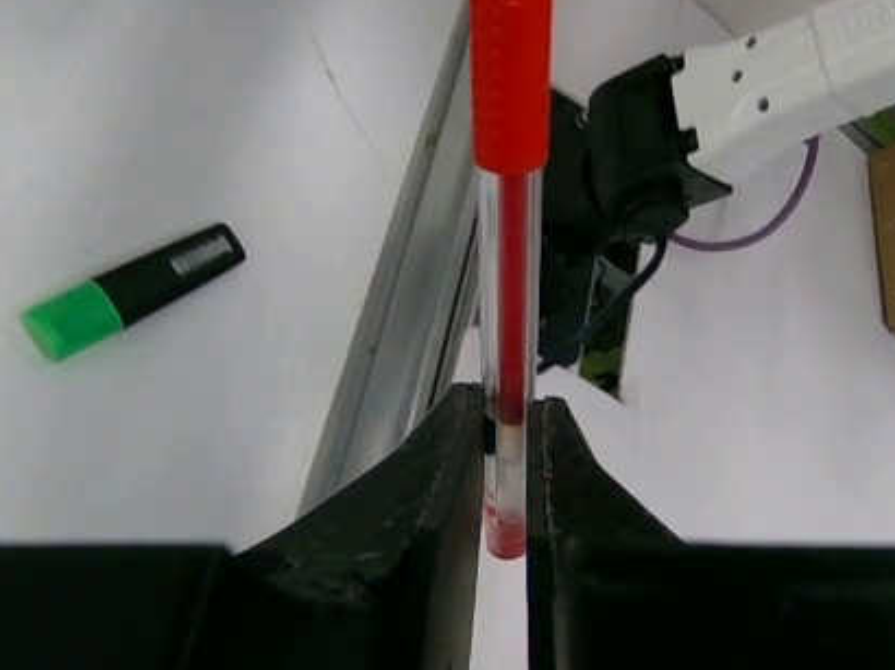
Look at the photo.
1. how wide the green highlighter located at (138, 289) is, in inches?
roughly 1.0 inches
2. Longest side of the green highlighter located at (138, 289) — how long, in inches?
I'd guess 4.1 inches.
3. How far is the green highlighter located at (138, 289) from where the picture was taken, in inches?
Somewhere near 15.5 inches.
